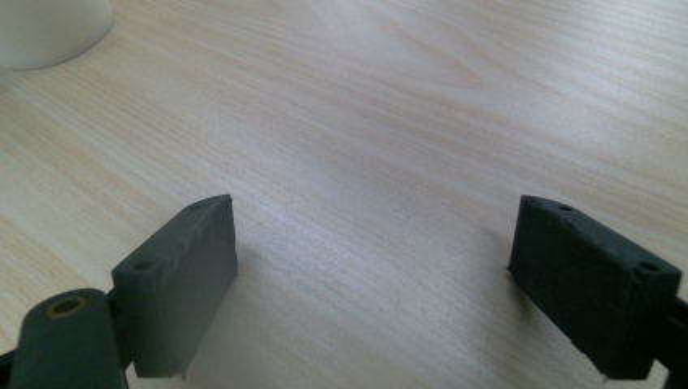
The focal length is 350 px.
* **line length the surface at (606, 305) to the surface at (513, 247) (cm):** 3.3
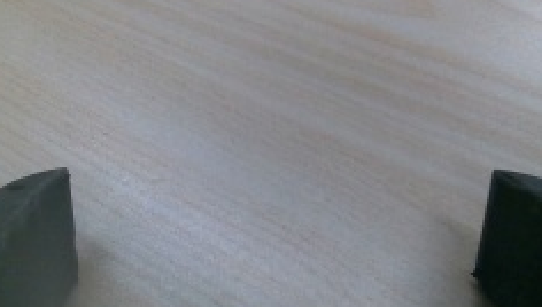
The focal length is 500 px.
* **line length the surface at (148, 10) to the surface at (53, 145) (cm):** 4.9
